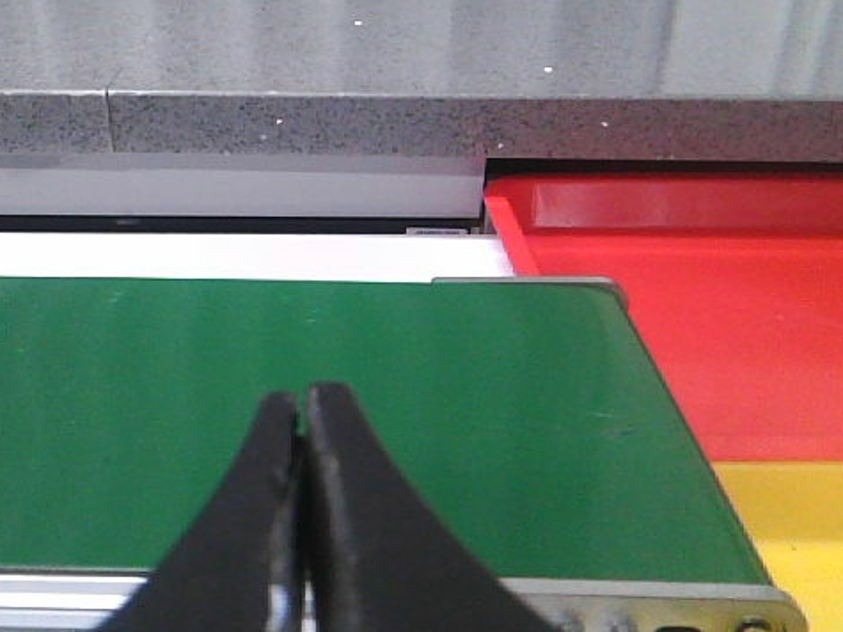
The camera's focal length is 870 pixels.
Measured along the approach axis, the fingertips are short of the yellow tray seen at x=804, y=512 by 0.170 metres.
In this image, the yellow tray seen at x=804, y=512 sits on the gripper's right.
